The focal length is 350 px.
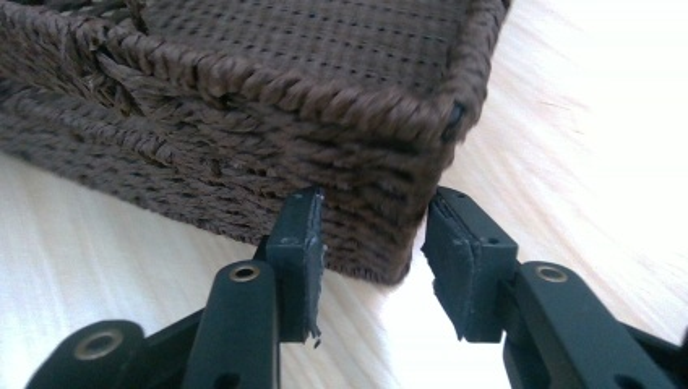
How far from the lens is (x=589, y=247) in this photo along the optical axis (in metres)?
0.181

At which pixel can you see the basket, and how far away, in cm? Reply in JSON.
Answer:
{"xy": [202, 138], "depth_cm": 12.8}

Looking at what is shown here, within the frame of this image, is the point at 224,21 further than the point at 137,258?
Yes

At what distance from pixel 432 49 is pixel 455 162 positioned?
9.7 centimetres

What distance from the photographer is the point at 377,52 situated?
25.3 cm

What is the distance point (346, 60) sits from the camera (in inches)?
9.85

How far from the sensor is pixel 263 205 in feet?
0.463

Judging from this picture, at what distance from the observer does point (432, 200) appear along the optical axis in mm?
95

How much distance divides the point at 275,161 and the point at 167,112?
48 mm

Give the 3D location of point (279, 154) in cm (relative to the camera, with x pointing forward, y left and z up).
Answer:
(10.0, 1.8, 1.1)

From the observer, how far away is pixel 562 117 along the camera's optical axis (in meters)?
0.224

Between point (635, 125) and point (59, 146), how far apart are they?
33.0cm

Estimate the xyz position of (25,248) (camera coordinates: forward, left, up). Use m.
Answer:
(0.187, 0.170, -0.029)

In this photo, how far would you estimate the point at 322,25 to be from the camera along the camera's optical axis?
0.269 m

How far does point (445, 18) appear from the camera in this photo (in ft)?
0.885

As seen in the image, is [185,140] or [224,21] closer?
[185,140]

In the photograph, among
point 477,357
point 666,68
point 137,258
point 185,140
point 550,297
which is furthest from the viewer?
point 666,68

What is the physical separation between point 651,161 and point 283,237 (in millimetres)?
236
